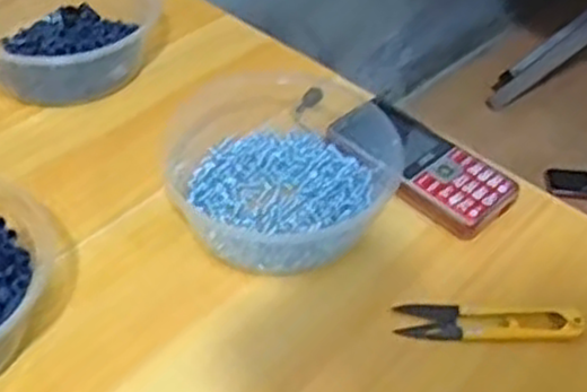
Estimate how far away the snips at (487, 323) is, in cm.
48.3
